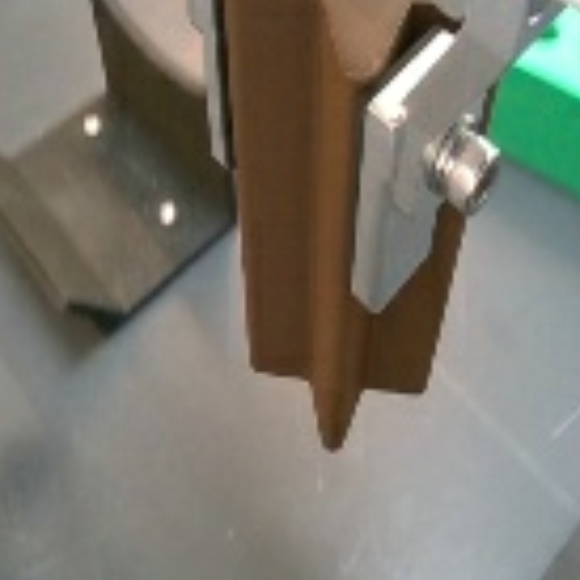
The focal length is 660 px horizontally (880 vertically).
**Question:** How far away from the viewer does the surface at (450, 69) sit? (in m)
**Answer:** 0.102 m

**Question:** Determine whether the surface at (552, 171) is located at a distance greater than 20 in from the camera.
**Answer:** nope

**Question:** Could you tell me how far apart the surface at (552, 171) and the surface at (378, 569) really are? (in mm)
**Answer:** 212 mm

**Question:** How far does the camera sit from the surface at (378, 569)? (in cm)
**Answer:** 28.1 cm

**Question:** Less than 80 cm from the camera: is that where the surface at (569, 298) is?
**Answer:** yep

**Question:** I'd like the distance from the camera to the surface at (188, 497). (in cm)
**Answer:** 29.7 cm

